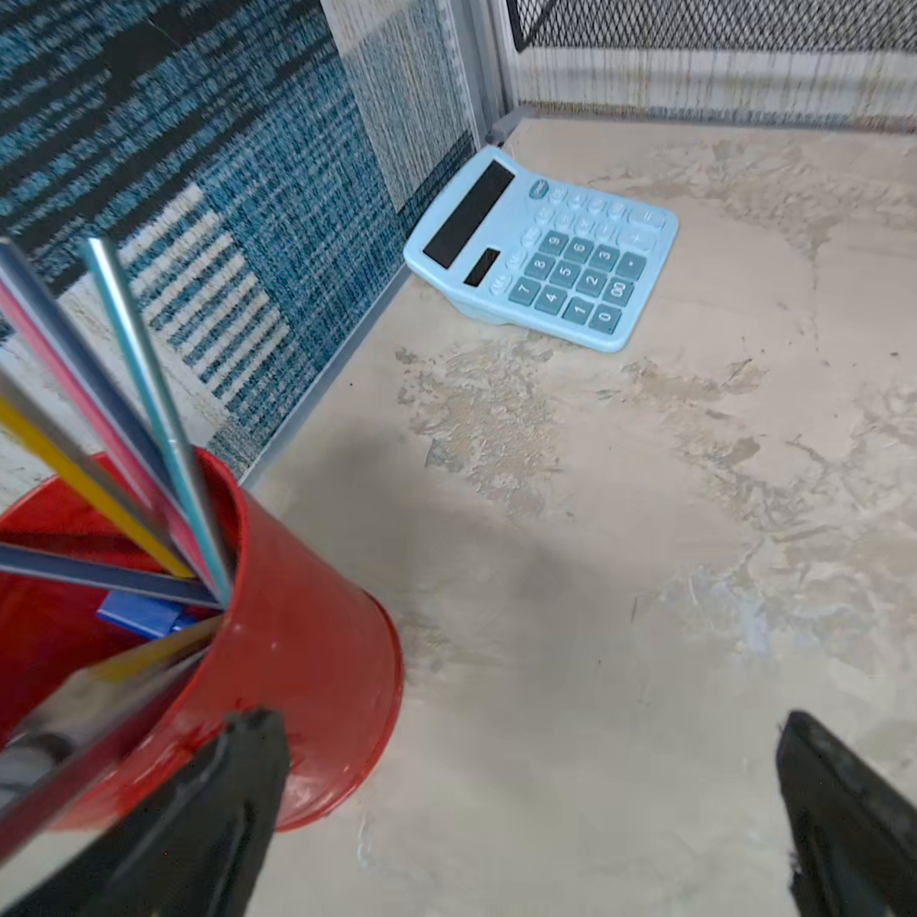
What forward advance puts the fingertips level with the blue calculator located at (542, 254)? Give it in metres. 0.283 m
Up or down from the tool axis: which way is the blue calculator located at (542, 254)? up
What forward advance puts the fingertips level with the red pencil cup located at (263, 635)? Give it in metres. 0.036 m
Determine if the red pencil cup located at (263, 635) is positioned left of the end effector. yes
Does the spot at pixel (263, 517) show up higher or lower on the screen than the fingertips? higher
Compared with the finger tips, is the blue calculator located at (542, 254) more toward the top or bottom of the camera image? top
